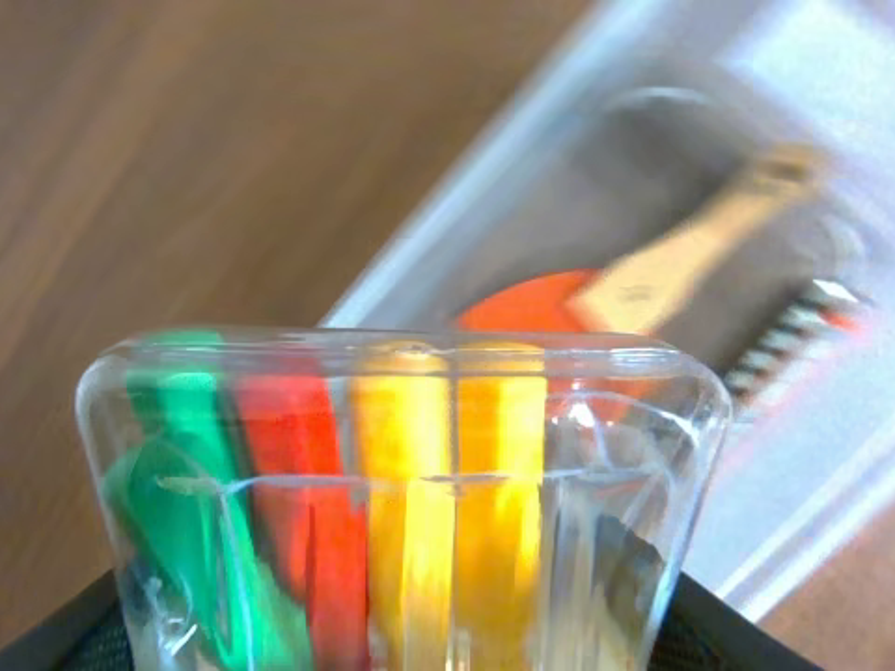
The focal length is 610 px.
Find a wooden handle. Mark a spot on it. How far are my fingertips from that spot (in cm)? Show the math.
Where the fingertips would meet: pixel (390, 551), depth ≈ 9.5 cm
Wooden handle: pixel (638, 295), depth ≈ 30.0 cm
Ahead = object depth - fingertip depth = 30.0 - 9.5 = 20.5 cm
Right of the fingertips ≈ 12.1 cm
Down from the fingertips ≈ -5.4 cm
Total distance = sqrt(ahead^2 + right^2 + down^2) = sqrt(20.5^2 + 12.1^2 + (-5.4)^2) = 24.4 cm
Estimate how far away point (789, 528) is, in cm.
30.3
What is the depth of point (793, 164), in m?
0.30
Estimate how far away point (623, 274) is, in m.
0.30
